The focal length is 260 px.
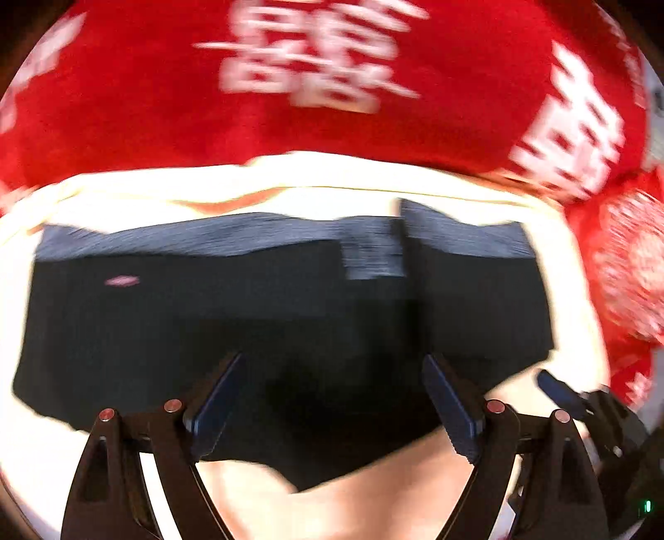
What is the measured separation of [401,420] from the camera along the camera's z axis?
7.19 inches

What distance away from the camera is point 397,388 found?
0.619ft

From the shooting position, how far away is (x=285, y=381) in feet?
0.570

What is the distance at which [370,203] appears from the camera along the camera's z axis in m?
0.245

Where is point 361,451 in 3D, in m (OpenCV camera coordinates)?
(0.021, 0.134, 0.170)

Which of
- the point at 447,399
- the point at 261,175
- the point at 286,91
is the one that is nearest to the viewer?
the point at 447,399

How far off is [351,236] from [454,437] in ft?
0.602

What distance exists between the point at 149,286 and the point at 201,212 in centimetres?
7.9

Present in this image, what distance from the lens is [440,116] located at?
0.595ft

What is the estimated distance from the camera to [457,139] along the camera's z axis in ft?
0.691

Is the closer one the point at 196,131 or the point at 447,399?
the point at 447,399

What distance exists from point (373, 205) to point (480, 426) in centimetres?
21.9

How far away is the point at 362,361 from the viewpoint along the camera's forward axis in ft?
0.617

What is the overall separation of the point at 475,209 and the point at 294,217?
225 mm

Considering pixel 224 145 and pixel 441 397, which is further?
pixel 224 145

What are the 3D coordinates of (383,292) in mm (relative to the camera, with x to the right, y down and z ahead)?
(40, 9, 208)

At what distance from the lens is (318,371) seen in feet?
0.590
